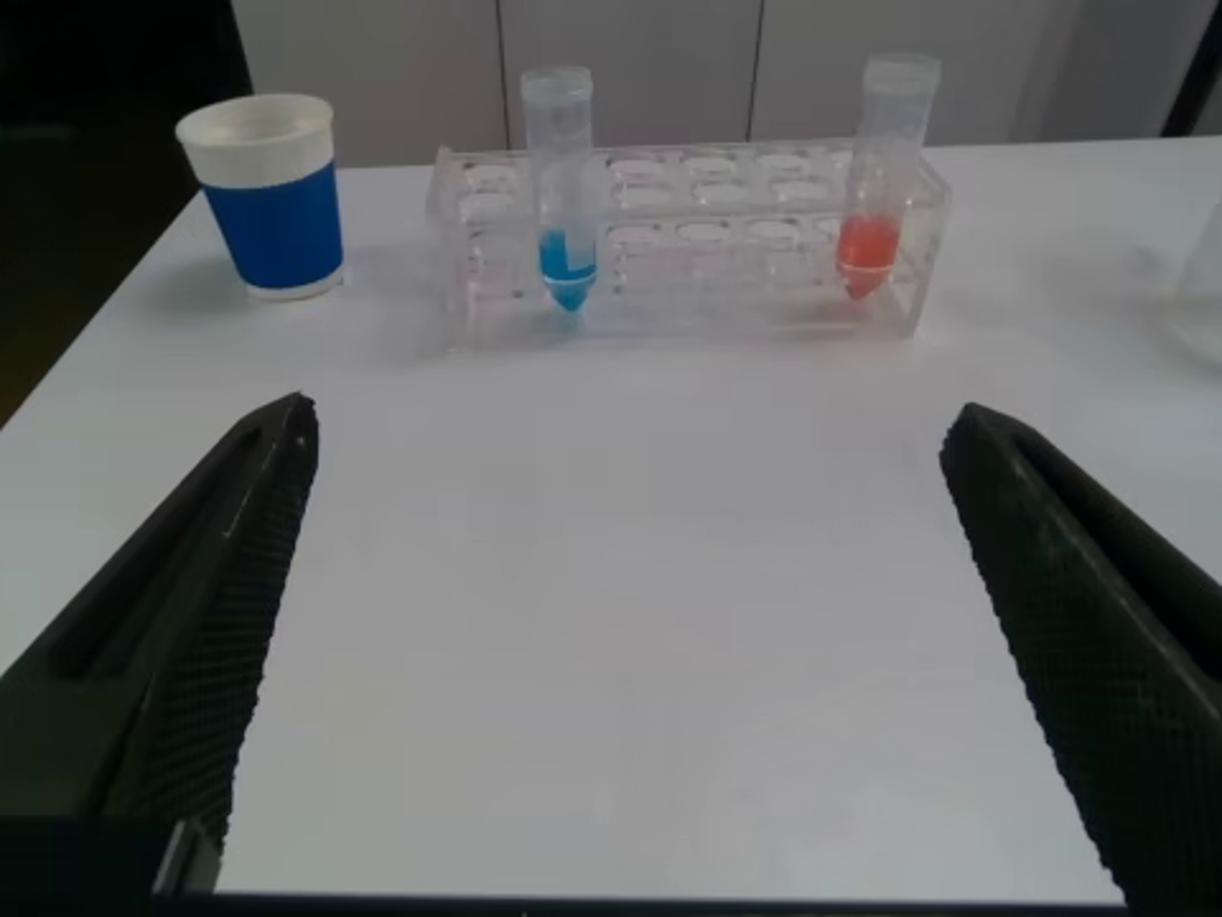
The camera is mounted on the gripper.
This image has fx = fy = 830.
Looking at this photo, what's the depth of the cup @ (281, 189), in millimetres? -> It's about 417 mm away.
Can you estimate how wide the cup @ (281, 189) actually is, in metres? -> It's about 0.063 m across.
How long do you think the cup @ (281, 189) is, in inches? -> 4.3 in.
